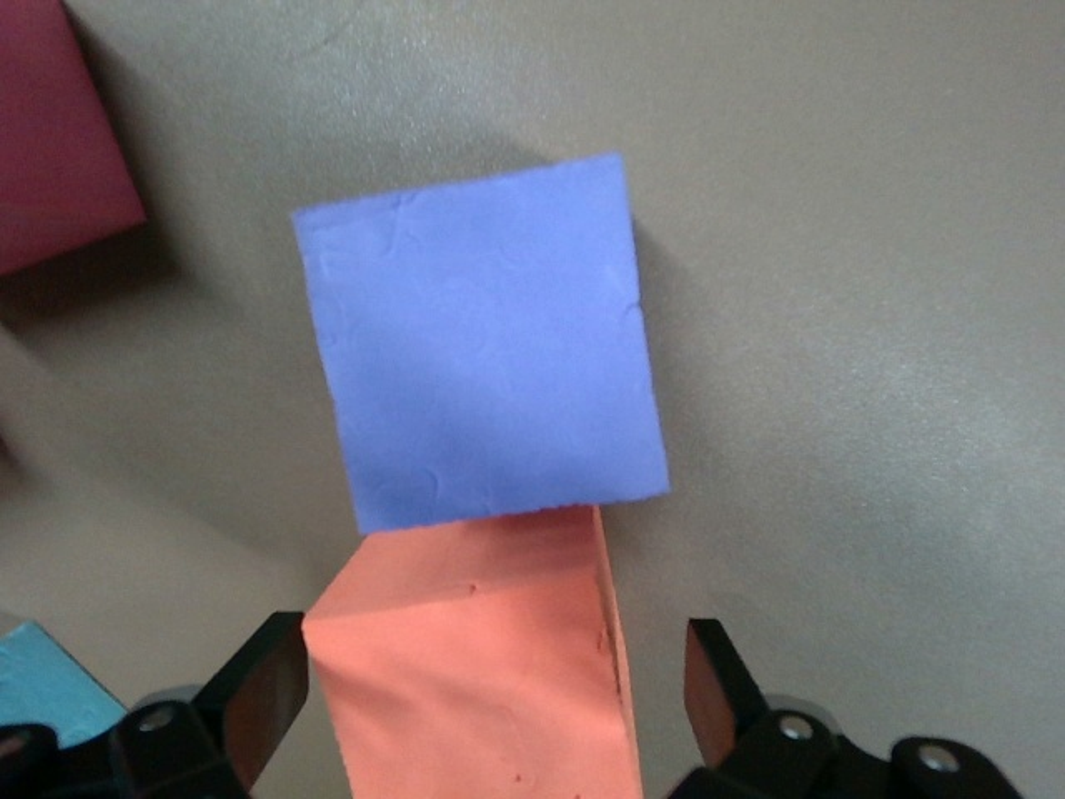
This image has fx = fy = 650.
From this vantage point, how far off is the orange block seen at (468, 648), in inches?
I'd estimate 5.0 in.
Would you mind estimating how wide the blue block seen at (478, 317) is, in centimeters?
Roughly 5.7 cm.
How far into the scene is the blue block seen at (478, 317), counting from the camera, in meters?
It's about 0.112 m away.
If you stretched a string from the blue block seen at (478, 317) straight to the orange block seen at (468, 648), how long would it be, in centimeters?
About 6.5 cm.
